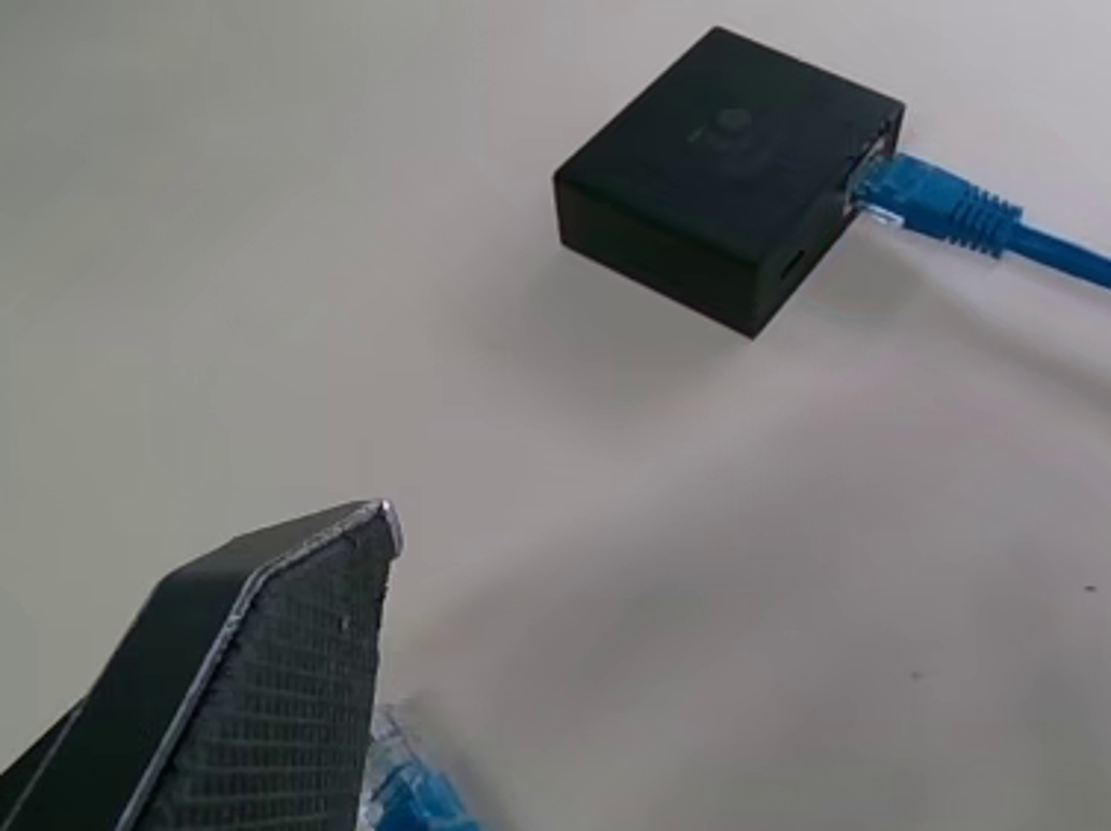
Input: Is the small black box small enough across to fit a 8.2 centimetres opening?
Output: yes
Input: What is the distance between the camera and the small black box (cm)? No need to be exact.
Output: 20 centimetres
